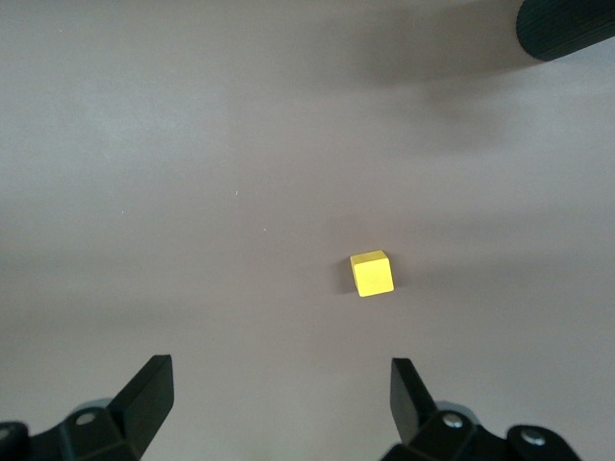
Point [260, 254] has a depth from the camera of 22 in.
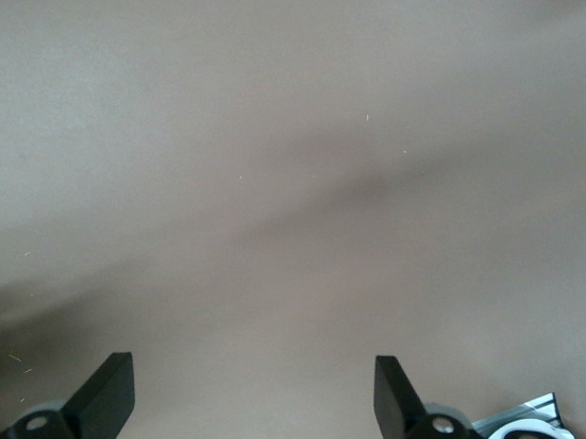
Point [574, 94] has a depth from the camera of 17 in.
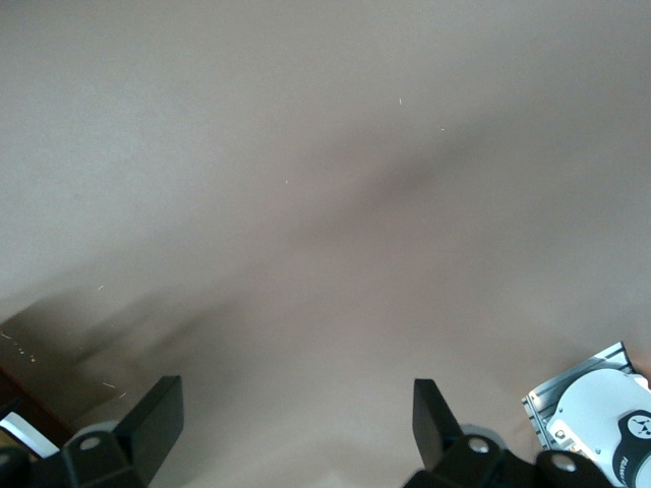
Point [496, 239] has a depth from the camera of 22 in.
